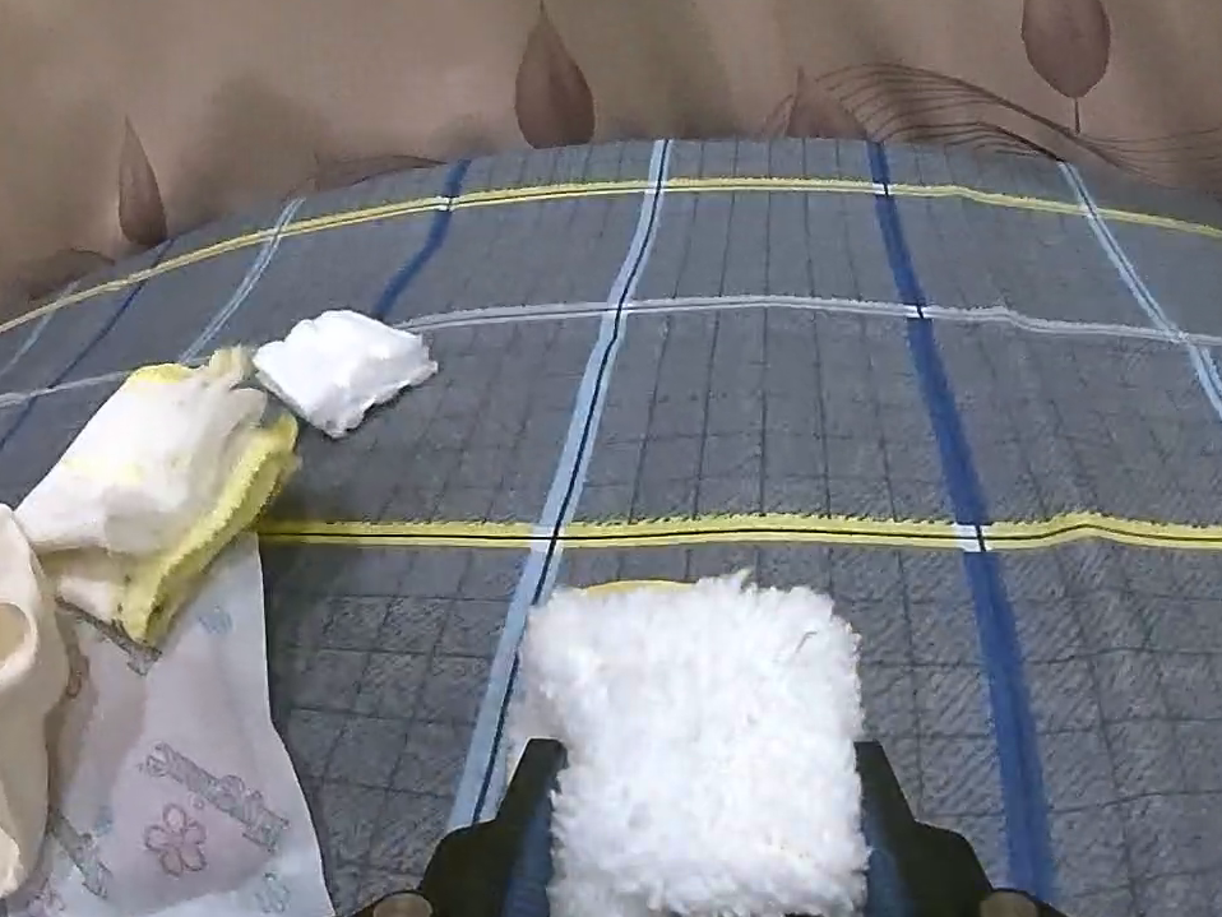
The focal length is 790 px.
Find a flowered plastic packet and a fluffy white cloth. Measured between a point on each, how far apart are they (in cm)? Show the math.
Flowered plastic packet: pixel (188, 820), depth ≈ 12.6 cm
Fluffy white cloth: pixel (711, 705), depth ≈ 10.5 cm
Gap across the image ≈ 10.8 cm
Depth gap = 12.6 - 10.5 = 2.1 cm
Total distance = sqrt(gap across the image^2 + depth gap^2) = sqrt(10.8^2 + 2.1^2) = 11.0 cm
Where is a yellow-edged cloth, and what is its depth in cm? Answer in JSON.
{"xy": [175, 463], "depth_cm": 15.2}
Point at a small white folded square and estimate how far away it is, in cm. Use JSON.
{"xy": [347, 367], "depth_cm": 23.3}
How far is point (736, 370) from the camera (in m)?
0.237
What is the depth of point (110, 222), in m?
0.380
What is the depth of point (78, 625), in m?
0.143
